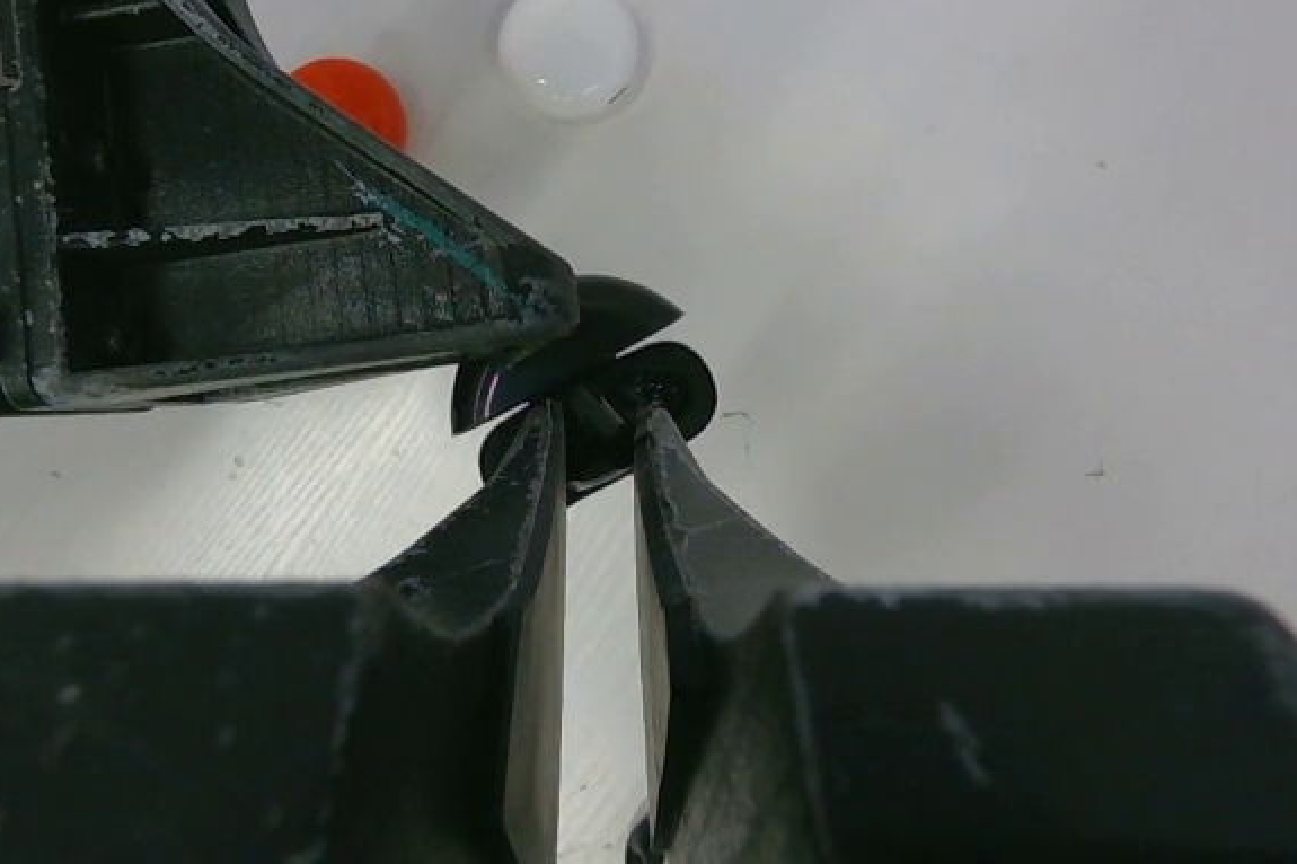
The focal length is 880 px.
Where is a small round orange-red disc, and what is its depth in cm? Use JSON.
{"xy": [348, 84], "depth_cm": 30.5}
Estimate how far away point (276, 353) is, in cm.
13.7
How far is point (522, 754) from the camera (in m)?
0.063
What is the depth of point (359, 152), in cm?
14.4
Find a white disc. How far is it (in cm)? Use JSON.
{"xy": [567, 34], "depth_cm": 30.3}
